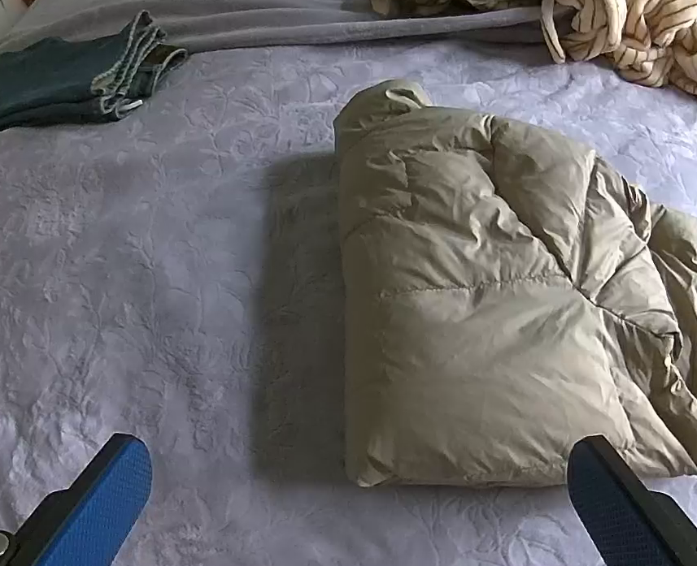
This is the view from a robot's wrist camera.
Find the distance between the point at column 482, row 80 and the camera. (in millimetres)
617 mm

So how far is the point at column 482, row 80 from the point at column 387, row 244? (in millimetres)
393 mm

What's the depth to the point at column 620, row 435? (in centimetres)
25.7 cm

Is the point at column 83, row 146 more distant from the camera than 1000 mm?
No

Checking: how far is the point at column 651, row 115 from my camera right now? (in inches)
22.5 in

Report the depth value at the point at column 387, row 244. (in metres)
0.348 m

